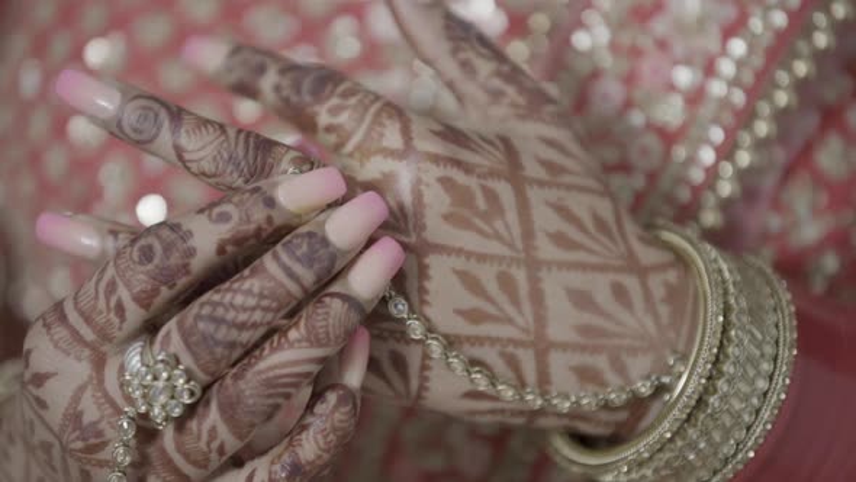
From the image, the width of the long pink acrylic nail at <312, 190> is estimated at 1.0 centimeters.
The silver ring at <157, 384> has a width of 2.3 centimeters.
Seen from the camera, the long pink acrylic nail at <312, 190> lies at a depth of 37.4 centimeters.
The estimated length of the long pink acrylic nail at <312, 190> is 1.9 centimeters.
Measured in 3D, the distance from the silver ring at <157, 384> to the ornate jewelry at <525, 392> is 11.3 centimeters.
